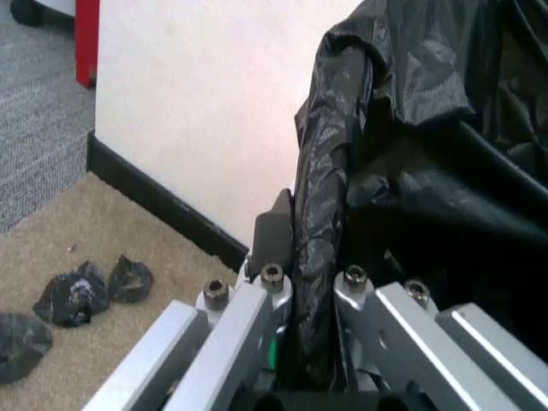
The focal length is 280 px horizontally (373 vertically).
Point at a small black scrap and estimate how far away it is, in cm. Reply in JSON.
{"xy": [130, 282], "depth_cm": 42.7}
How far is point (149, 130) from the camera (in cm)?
45.9
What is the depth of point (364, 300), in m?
0.088
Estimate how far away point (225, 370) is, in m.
0.061
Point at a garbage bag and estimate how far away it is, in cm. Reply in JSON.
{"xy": [26, 338], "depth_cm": 33.0}
